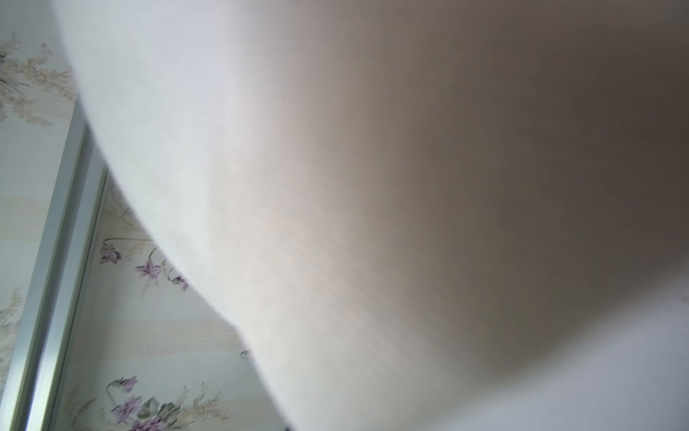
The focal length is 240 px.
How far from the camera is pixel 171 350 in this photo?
298mm

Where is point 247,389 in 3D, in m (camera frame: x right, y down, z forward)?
(-0.131, 0.234, 0.342)

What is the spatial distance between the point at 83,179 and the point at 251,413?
1.115ft

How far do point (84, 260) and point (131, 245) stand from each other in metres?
0.042

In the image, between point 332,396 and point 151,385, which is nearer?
point 332,396

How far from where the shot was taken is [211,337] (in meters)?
0.322

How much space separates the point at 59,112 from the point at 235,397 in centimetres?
37.6

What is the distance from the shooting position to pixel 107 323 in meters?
0.268

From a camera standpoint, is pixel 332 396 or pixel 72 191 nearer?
pixel 332 396

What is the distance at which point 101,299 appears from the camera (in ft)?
0.872

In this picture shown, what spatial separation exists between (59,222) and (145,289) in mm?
104

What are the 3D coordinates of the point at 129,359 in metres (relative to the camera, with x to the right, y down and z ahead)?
(-0.242, 0.158, 0.277)

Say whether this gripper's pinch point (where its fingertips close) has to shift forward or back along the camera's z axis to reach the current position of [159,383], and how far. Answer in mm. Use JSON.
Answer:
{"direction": "forward", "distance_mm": 196}

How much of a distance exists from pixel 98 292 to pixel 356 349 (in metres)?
0.348

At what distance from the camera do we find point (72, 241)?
0.737ft

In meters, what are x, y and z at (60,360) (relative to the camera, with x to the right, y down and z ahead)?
(-0.278, 0.138, 0.240)

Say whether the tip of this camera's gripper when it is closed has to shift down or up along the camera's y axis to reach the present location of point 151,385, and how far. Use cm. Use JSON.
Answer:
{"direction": "down", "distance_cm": 14.2}

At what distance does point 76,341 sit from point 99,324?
0.022 meters

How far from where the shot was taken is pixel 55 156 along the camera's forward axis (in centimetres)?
24.7

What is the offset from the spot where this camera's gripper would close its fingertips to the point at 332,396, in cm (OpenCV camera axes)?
(-0.2, -1.2, -4.1)

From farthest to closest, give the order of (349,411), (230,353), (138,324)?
(230,353) → (138,324) → (349,411)

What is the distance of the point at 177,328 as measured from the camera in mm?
303

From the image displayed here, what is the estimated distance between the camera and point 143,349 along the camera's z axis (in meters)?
0.284

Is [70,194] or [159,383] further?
[159,383]

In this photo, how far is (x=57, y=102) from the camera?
25.0 cm

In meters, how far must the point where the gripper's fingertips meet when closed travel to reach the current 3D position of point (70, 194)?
0.297

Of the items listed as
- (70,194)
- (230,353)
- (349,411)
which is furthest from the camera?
(230,353)
